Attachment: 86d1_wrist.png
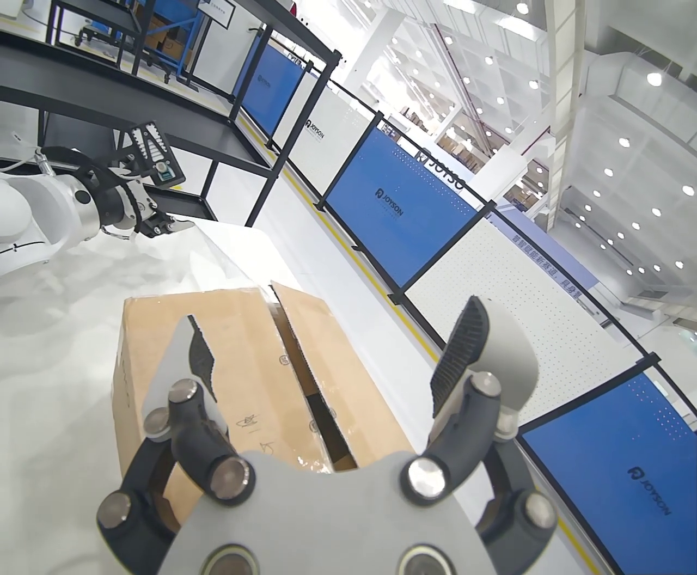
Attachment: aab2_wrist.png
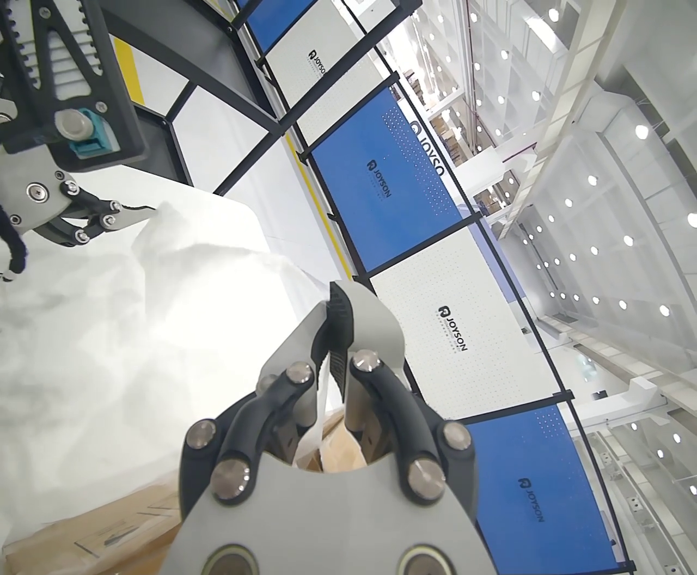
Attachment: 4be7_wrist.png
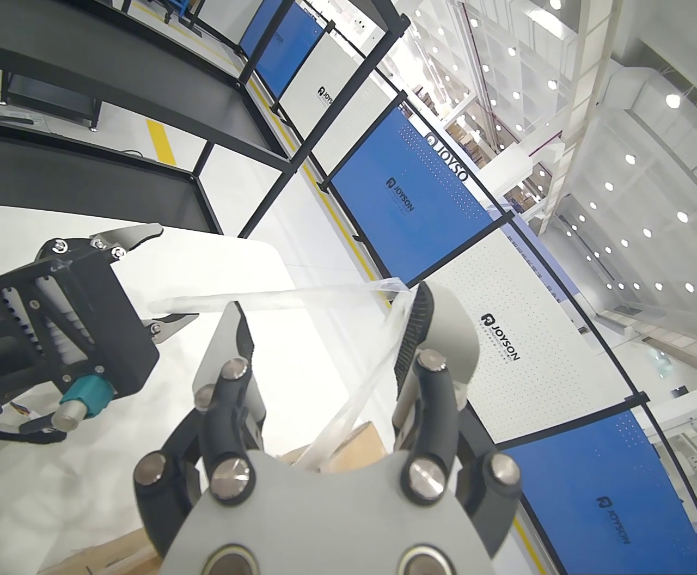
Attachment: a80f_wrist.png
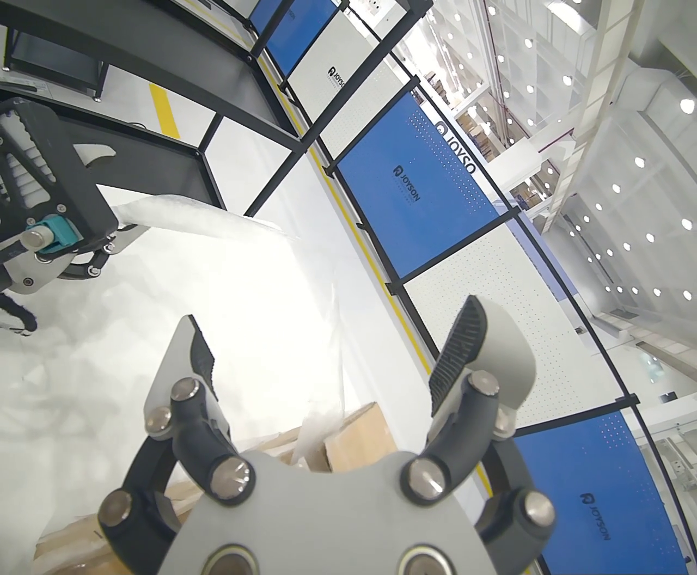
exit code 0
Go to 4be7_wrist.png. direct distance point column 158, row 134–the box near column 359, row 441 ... 1.97 meters.
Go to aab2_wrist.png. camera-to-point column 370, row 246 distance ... 2.41 meters.
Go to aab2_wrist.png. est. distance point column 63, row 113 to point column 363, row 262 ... 2.37 meters.
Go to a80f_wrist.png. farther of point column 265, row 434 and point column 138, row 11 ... Point column 138, row 11.
